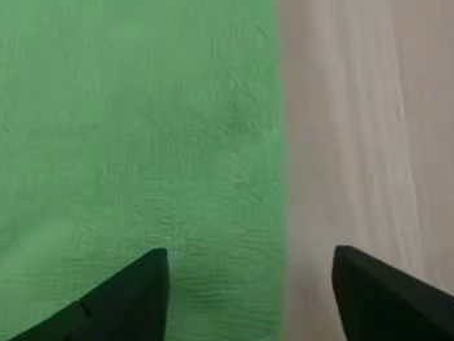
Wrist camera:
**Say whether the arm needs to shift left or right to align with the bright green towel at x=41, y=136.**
left

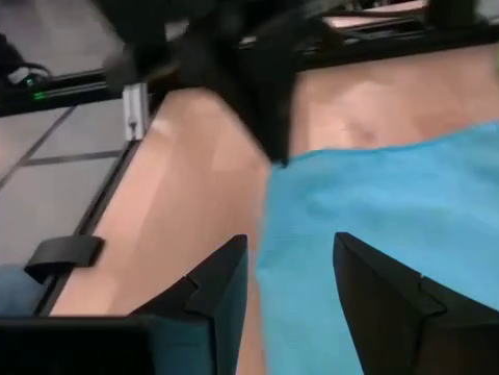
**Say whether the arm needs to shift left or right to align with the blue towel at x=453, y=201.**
right

